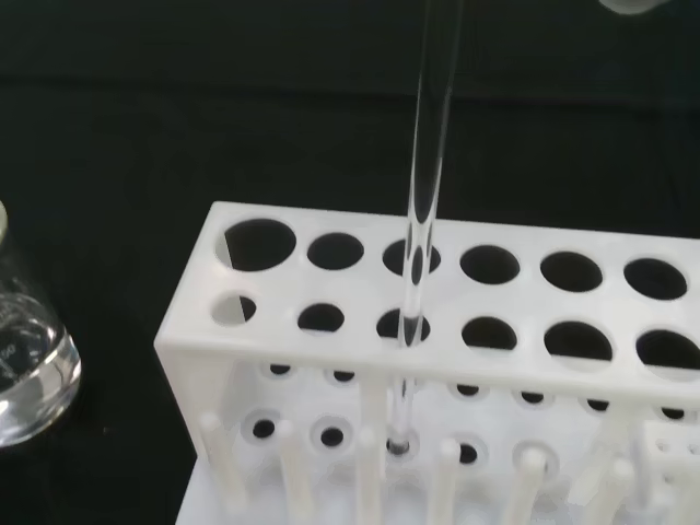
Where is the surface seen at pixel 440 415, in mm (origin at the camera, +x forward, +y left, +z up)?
(294, -38, -67)

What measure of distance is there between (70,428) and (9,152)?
21.9cm

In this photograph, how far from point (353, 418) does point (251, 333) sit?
3.64 inches

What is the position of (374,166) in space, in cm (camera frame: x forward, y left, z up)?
(41.6, -1.3, 6.0)

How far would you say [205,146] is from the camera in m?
0.433

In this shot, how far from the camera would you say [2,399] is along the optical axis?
0.276m

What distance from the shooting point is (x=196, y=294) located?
0.773 feet

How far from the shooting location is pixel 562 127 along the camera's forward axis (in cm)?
43.8

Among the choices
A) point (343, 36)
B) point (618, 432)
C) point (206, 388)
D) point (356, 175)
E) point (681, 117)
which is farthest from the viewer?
point (343, 36)

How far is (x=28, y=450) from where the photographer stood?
29.3 centimetres

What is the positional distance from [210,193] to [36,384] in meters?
0.158

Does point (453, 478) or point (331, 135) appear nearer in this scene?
point (453, 478)

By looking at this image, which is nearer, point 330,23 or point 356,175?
point 356,175

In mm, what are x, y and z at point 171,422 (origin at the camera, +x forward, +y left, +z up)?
(300, 81, -72)

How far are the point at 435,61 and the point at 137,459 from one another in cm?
21.7

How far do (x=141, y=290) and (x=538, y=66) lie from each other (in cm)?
32.0

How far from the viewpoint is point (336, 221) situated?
260 millimetres

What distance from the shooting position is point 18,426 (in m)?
0.289

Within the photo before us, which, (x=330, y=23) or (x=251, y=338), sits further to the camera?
(x=330, y=23)

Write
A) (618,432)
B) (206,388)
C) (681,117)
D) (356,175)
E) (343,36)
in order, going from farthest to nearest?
(343,36) → (681,117) → (356,175) → (206,388) → (618,432)

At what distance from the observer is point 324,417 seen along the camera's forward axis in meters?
0.296

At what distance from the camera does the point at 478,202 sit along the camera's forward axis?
0.392 m

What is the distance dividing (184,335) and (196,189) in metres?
0.198
